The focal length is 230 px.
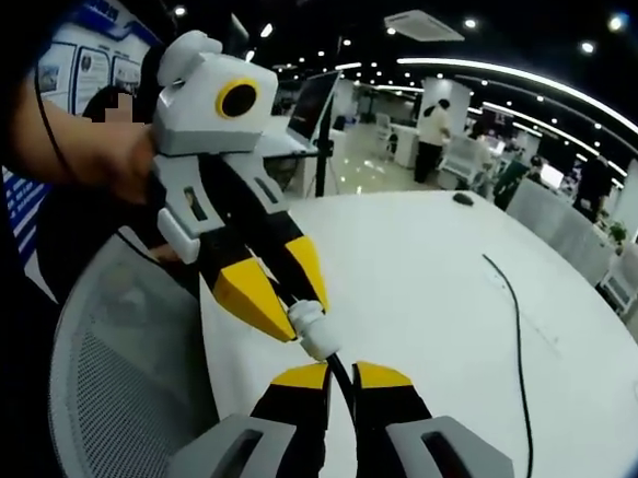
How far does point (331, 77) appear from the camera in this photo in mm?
535

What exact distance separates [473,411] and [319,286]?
0.300 m

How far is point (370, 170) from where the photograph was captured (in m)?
3.811

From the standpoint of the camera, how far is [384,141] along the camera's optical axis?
4.425m

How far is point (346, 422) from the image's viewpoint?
204 millimetres

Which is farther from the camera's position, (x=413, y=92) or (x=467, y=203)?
(x=413, y=92)

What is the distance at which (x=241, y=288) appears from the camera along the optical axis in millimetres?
105

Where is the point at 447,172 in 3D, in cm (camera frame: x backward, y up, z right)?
(-282.5, 97.1, 178.9)

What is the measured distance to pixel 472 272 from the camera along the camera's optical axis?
0.450 meters

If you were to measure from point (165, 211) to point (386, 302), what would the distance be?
0.355 m

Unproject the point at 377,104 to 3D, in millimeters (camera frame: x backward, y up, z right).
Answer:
(-5215, 3561, 1458)

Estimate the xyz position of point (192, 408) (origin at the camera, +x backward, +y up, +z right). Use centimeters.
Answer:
(-20.0, -20.9, -16.5)

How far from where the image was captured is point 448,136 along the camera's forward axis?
2850 millimetres

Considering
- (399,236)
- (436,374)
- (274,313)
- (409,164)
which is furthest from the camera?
(409,164)

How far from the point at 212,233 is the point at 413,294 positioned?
1.223 feet

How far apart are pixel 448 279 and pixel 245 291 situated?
1.473 feet

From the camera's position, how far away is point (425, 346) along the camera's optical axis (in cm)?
29.7

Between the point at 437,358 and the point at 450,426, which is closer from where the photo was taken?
the point at 450,426

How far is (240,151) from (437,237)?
55.9 centimetres

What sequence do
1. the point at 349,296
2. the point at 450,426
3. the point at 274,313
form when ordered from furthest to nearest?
the point at 349,296, the point at 274,313, the point at 450,426

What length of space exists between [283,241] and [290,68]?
6604mm

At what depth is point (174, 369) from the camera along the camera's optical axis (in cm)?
22.8

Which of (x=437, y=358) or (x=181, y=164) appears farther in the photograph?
(x=437, y=358)
